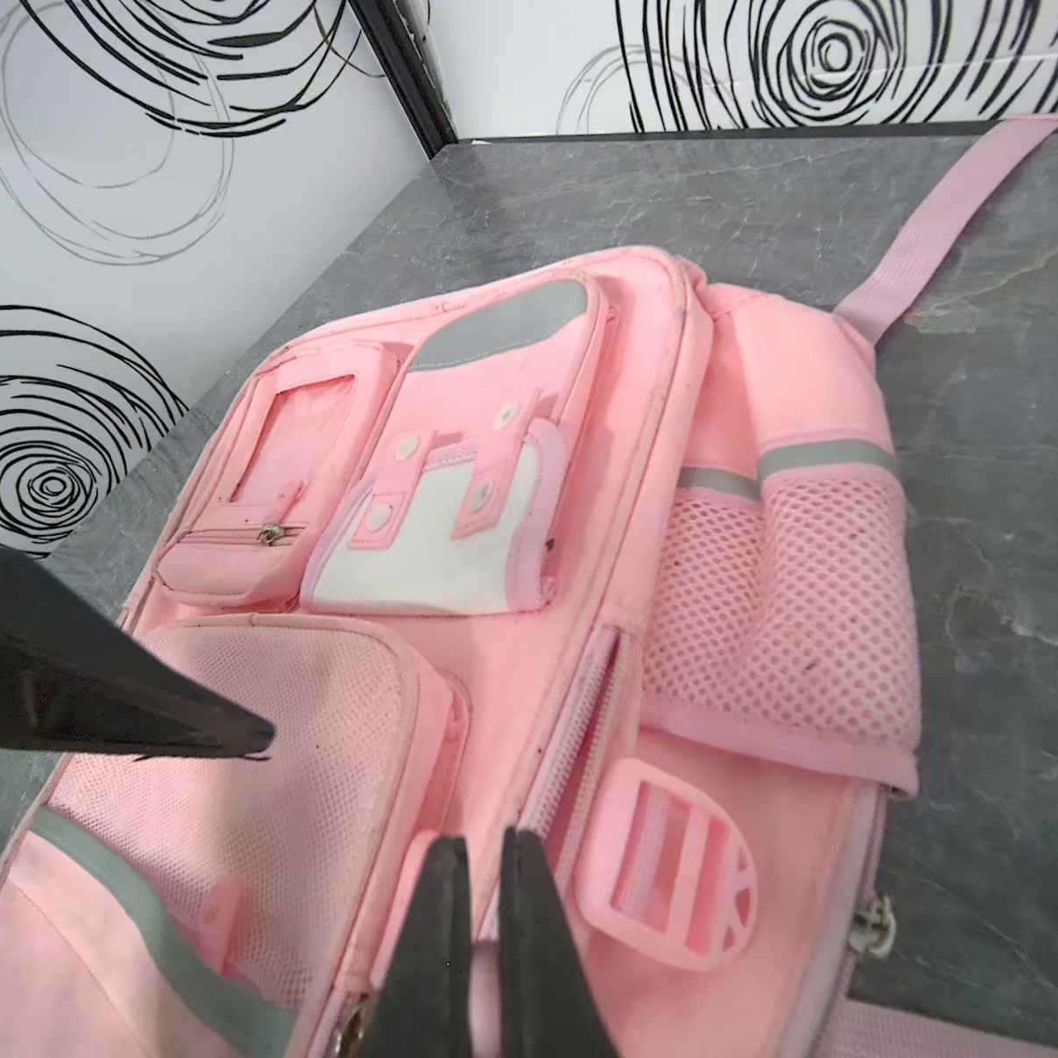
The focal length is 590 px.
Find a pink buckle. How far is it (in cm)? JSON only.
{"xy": [666, 875], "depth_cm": 12.9}
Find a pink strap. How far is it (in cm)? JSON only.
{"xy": [878, 302], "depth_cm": 26.8}
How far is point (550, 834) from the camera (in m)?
0.140
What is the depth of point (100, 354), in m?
0.581
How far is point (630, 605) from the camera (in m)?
0.158
